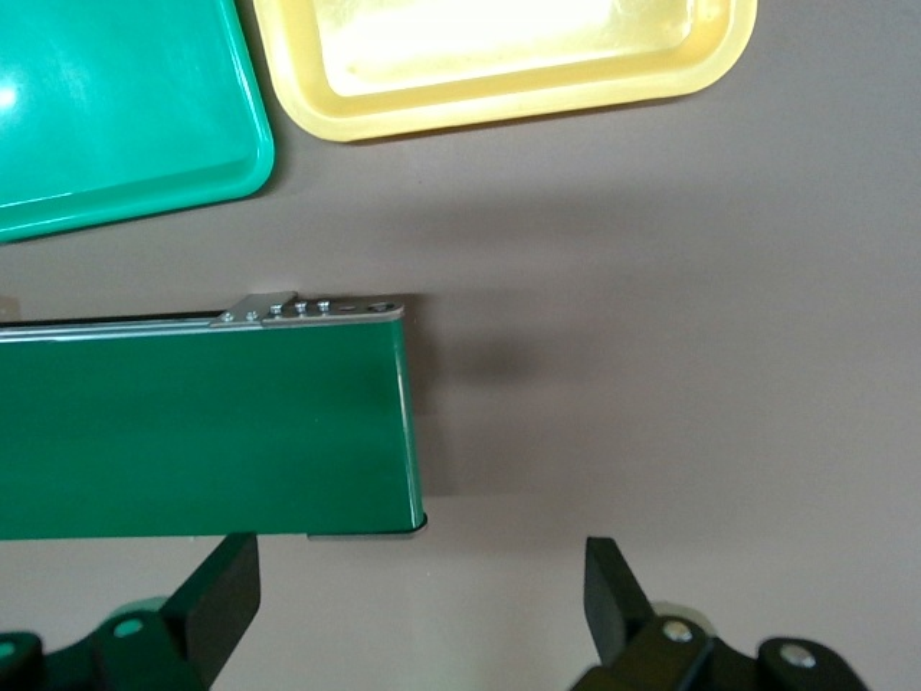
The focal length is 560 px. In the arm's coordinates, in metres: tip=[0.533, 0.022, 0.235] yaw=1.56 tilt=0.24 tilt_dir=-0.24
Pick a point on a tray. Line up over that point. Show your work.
Tray: at (363, 68)
Spot straight below the gripper: (464, 316)
Offset right in the image ≈ -0.060 m
Offset up in the image ≈ 0.157 m
Image right, in the arm's axes = (cos(yaw), sin(yaw)) = (cos(1.56), sin(1.56)) = (0.011, 1.000)
Image up, in the arm's axes = (-sin(yaw), cos(yaw)) = (-1.000, 0.011)
Move = offset right * image right + offset up * image up = -0.060 * (0.011, 1.000) + 0.157 * (-1.000, 0.011) = (-0.158, -0.058) m
Goal = tip + move = (0.533, 0.022) + (-0.158, -0.058) = (0.375, -0.036) m
Length of the move = sqrt((-0.158)^2 + (-0.058)^2) = 0.168 m
Already lined up (within 0.02 m)? 0.168 >= 0.02, so no
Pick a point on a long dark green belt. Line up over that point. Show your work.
Long dark green belt: at (256, 416)
Spot straight below the gripper: (464, 316)
Offset right in the image ≈ -0.128 m
Offset up in the image ≈ -0.046 m
Image right, in the arm's axes = (cos(yaw), sin(yaw)) = (cos(1.56), sin(1.56)) = (0.011, 1.000)
Image up, in the arm's axes = (-sin(yaw), cos(yaw)) = (-1.000, 0.011)
Move = offset right * image right + offset up * image up = -0.128 * (0.011, 1.000) + (-0.046) * (-1.000, 0.011) = (0.045, -0.129) m
Goal = tip + move = (0.533, 0.022) + (0.045, -0.129) = (0.578, -0.107) m
Length of the move = sqrt(0.045^2 + (-0.129)^2) = 0.137 m
Already lined up (within 0.02 m)? 0.137 >= 0.02, so no
